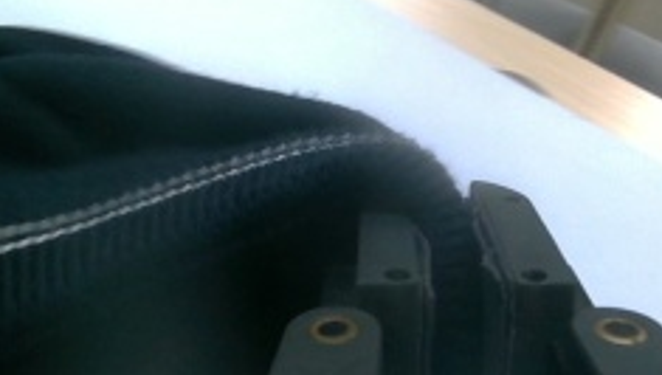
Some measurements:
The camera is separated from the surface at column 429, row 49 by 14.4 inches.
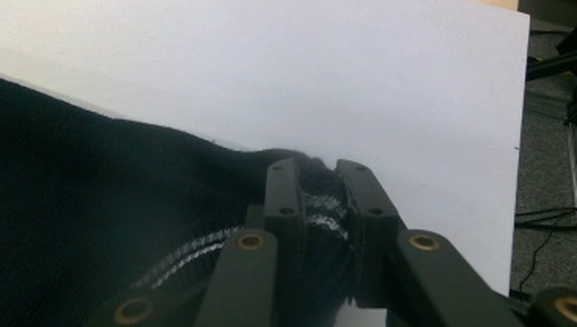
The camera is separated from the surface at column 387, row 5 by 9.6 inches.
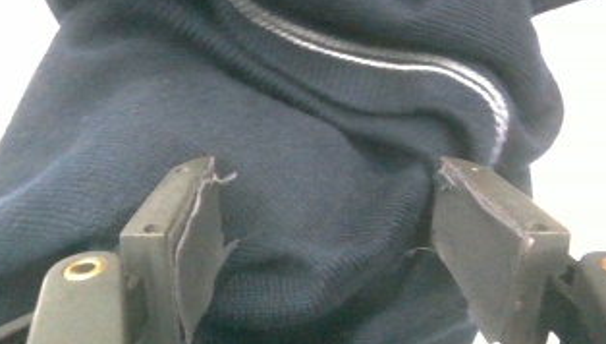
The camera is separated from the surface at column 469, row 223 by 3.4 inches.
